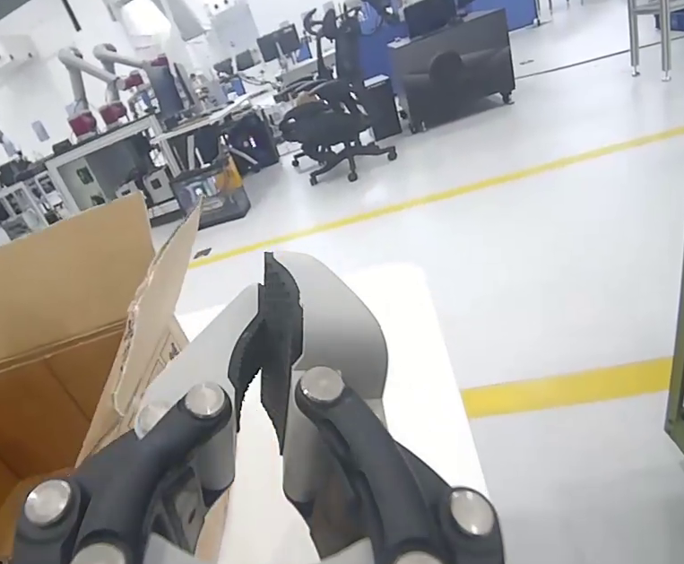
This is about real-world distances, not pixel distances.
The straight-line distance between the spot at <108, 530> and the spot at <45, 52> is 586.7 centimeters.
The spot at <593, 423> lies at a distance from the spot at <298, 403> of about 105.6 centimeters.
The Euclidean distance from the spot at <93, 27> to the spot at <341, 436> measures 547.7 centimeters.
